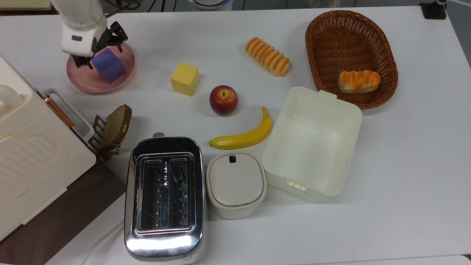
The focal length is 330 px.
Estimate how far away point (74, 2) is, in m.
0.616
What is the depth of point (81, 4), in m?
0.630
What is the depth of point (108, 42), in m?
0.834
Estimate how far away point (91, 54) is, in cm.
71.7
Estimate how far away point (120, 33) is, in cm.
84.4
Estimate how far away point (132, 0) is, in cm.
67.9
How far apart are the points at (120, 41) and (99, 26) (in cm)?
16.1
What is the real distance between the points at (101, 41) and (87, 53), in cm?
8.2
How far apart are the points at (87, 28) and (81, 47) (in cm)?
4.3
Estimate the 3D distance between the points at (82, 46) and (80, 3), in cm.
10.6
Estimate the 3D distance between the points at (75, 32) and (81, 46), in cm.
3.1
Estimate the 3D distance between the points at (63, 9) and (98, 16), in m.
0.080
